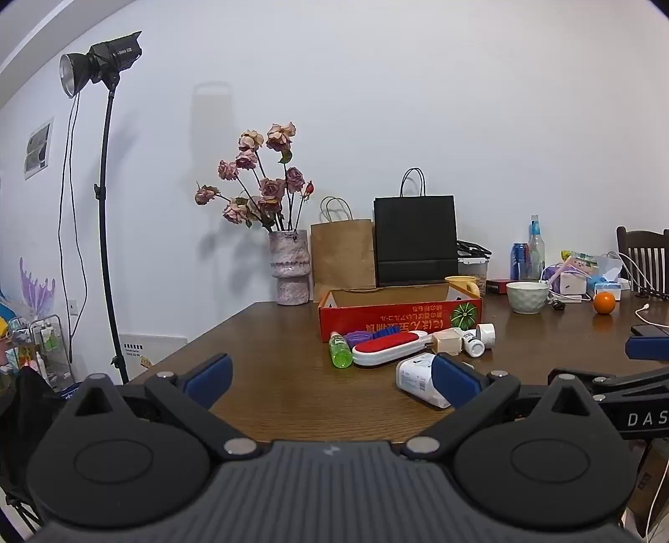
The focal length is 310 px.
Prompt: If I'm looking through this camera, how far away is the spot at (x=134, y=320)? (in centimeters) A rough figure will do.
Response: Approximately 122cm.

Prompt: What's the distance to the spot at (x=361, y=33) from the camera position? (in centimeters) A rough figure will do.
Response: Approximately 96cm.

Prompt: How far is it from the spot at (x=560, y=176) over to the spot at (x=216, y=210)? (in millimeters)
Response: Approximately 1353mm.

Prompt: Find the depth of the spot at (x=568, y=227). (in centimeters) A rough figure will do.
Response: Approximately 96cm.

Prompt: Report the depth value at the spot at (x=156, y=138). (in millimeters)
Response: Approximately 1102mm.

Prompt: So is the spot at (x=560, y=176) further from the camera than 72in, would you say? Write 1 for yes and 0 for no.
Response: 0

